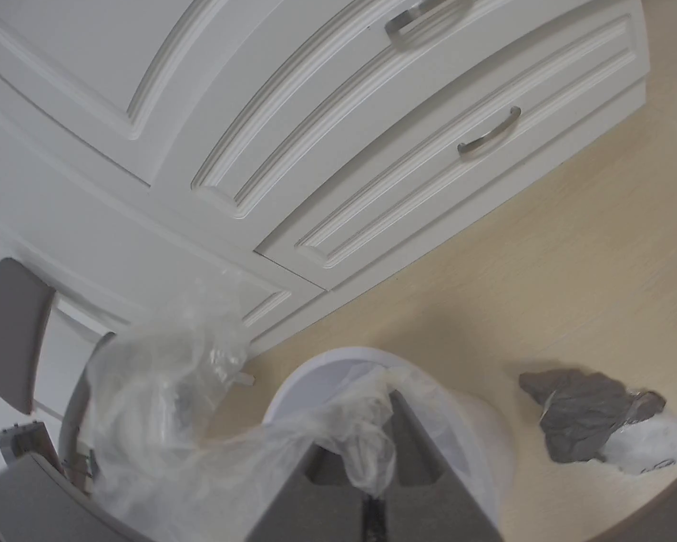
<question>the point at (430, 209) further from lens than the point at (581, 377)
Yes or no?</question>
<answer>Yes.</answer>
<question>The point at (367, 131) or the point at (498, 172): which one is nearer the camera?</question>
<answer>point at (367, 131)</answer>
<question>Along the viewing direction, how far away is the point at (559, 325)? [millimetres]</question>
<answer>254</answer>
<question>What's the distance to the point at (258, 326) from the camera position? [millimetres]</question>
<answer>594</answer>
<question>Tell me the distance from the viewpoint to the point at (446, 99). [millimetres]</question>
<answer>243</answer>
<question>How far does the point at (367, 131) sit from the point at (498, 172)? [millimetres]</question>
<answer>229</answer>
